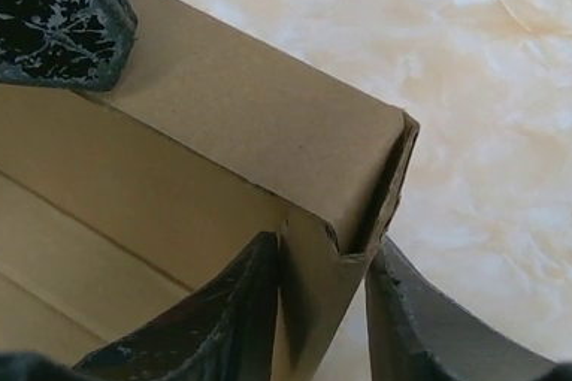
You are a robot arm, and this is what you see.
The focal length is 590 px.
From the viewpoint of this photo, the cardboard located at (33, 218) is two hundred sixteen millimetres away.
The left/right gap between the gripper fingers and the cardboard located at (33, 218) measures one hundred nine millimetres left.
